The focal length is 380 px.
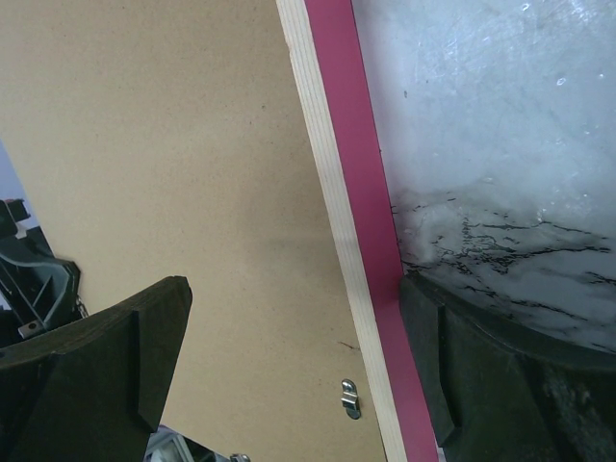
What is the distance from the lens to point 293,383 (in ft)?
0.676

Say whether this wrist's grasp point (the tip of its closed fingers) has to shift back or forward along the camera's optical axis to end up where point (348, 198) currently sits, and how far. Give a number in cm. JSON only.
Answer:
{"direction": "back", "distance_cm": 1.8}

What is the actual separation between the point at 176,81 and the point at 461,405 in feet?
0.553

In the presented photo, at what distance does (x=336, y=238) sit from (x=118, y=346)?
0.078m

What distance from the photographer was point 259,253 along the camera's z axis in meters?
0.182

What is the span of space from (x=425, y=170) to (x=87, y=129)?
0.215m

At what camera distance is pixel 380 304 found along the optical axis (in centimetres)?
14.1

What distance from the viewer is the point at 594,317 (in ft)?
0.331

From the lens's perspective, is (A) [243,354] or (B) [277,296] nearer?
(B) [277,296]

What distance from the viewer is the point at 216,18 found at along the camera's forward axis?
14.6 centimetres

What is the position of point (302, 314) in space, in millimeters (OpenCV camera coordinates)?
(-4, 39, 180)

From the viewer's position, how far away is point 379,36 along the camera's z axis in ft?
0.396

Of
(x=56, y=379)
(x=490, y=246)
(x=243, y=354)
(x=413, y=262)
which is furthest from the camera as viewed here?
(x=243, y=354)

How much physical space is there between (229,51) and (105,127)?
11.7 centimetres

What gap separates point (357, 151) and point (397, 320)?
0.217 feet

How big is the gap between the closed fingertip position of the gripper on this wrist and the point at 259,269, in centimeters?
4.2

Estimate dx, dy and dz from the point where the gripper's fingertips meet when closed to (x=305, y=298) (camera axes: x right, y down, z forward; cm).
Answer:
(0.4, 1.1, 2.6)

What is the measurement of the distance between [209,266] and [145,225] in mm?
58

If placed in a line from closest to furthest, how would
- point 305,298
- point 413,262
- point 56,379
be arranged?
1. point 56,379
2. point 413,262
3. point 305,298

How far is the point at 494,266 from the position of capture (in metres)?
0.119

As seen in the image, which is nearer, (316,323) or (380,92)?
(380,92)

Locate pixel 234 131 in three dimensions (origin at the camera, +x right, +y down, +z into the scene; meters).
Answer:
(-0.033, -0.044, 0.162)

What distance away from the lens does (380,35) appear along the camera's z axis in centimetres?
12.0

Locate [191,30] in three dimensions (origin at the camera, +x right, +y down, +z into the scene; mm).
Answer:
(-50, -84, 155)

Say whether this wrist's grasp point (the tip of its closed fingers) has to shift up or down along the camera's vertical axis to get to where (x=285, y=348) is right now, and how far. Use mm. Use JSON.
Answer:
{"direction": "down", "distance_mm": 41}

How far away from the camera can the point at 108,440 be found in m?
0.088

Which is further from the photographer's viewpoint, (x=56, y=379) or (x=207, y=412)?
(x=207, y=412)
